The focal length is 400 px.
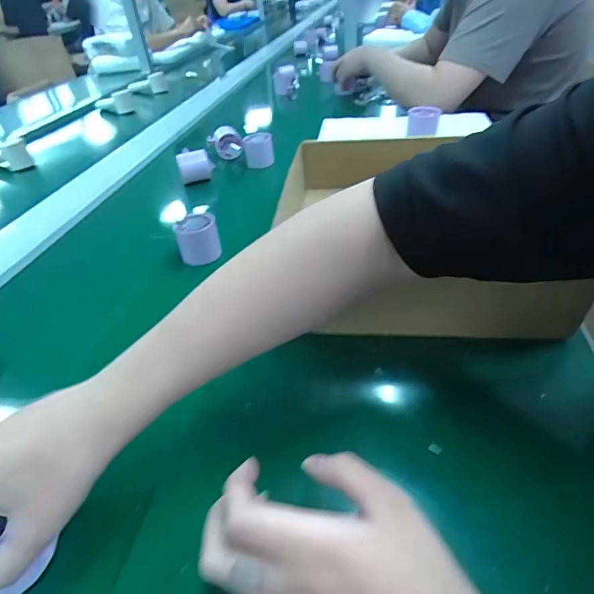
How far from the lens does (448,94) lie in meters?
0.986

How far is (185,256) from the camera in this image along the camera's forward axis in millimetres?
548

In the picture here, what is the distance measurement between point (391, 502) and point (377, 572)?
1.36 inches

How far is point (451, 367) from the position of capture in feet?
1.261

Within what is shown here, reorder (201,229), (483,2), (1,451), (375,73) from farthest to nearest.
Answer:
(375,73) → (483,2) → (201,229) → (1,451)

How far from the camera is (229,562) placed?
0.662ft

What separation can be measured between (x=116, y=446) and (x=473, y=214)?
10.00 inches

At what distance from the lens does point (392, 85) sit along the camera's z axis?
108.4 cm

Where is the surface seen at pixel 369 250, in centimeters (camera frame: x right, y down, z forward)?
(4.8, -3.1, 26.8)

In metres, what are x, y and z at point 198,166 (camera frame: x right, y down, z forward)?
(-0.187, -0.249, 0.763)

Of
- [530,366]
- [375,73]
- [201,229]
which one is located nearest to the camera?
[530,366]

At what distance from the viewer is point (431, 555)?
197 millimetres

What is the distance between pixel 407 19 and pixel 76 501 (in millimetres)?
2025

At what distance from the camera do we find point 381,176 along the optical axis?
27.5 cm

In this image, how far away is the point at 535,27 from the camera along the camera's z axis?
2.884 feet

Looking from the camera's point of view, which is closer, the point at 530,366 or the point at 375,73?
the point at 530,366

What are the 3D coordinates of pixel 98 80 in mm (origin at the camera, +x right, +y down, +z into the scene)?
(-992, -1083, 2004)

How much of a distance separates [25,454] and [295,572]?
16.1 centimetres

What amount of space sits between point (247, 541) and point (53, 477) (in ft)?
0.391

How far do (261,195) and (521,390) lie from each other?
0.693m

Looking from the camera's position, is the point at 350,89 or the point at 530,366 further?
the point at 350,89

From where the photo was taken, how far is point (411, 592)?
0.599 ft

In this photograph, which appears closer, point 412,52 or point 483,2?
point 483,2
